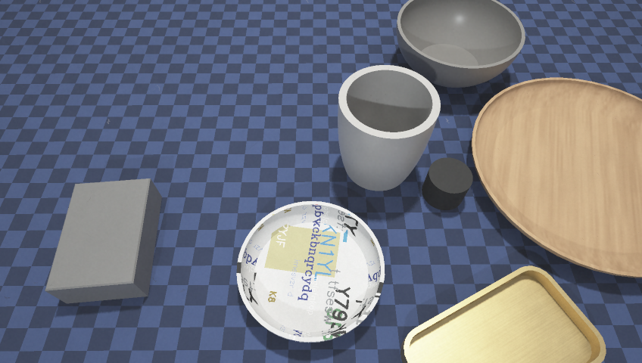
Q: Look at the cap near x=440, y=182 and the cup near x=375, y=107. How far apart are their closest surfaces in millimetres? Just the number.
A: 8
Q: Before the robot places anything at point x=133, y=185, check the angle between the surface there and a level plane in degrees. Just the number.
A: 0
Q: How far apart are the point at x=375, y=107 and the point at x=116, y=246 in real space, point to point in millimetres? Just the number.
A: 176
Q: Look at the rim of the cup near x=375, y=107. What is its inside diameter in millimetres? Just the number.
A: 48
